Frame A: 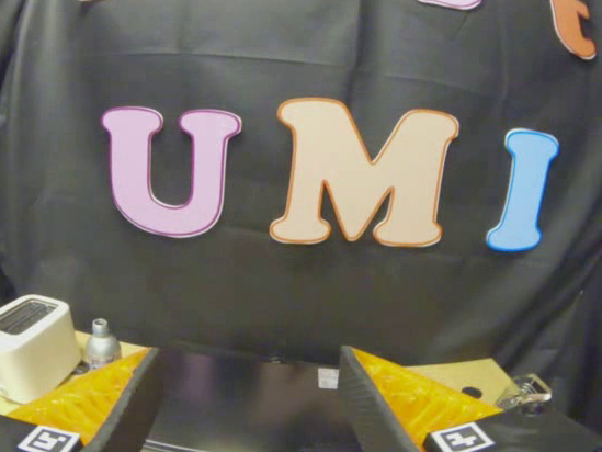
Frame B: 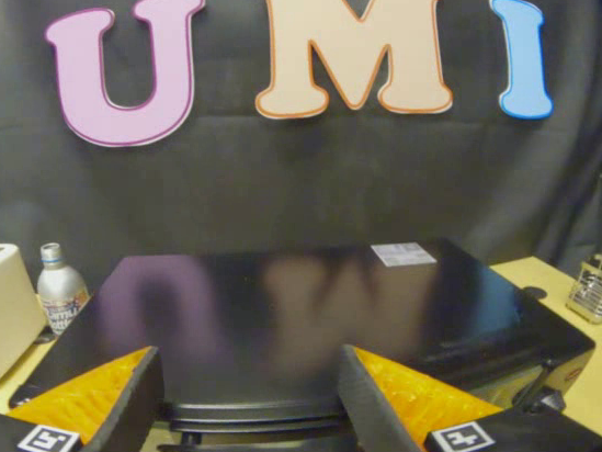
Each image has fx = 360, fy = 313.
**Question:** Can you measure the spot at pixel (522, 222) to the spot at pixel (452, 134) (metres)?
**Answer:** 0.285 meters.

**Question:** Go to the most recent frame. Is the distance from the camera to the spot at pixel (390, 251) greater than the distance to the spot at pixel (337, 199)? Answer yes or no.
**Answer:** No.

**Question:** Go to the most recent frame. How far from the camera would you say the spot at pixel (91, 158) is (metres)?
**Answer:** 0.532 meters.

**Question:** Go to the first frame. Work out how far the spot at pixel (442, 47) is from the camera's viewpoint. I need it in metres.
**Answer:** 0.614 meters.

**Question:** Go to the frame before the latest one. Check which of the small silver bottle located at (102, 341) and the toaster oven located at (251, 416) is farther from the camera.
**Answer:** The small silver bottle.

